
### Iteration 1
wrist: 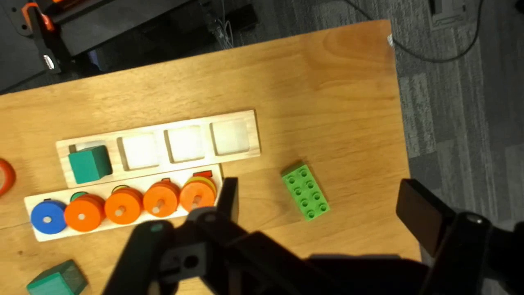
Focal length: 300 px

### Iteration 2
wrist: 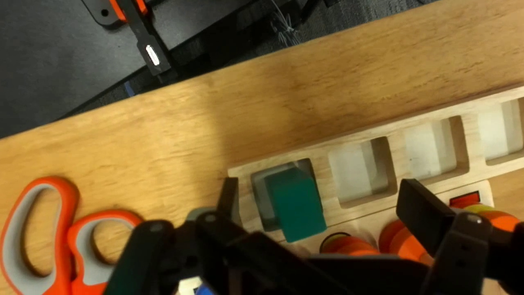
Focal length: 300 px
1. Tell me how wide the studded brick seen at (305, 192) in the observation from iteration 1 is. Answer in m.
roughly 0.032 m
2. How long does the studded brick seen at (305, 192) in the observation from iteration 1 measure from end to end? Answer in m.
It measures roughly 0.067 m.
